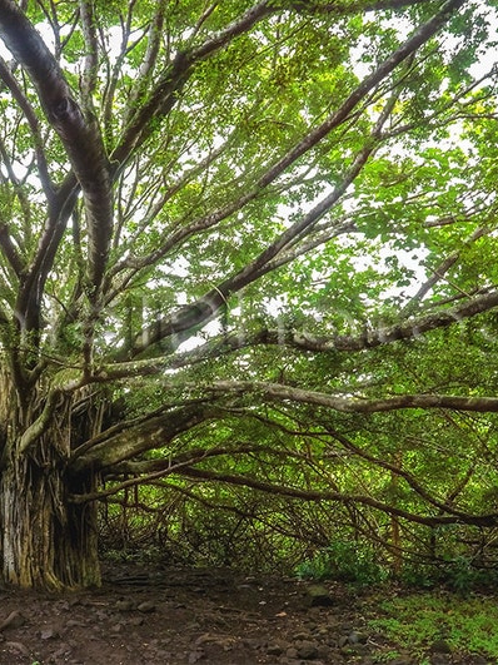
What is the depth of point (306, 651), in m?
3.832
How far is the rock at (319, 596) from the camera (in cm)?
520.3
